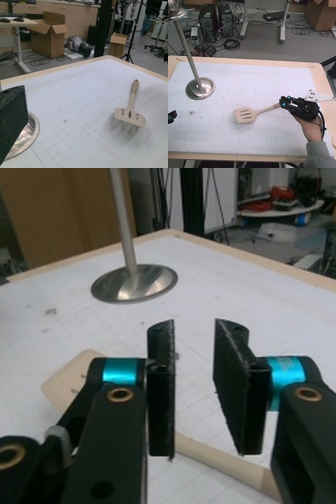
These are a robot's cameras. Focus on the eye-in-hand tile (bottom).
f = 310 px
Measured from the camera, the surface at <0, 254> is 223.1 centimeters away.
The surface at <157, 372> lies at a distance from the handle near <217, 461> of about 18.5 centimeters.
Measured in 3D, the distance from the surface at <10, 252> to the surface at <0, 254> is 13.1 centimeters.
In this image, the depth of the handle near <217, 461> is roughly 23.4 centimeters.
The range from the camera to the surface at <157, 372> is 7.7 centimeters.
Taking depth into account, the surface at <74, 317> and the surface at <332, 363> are 33.6 centimeters apart.
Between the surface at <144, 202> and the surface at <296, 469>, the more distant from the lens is the surface at <144, 202>.
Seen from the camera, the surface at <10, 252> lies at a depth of 235.3 centimeters.
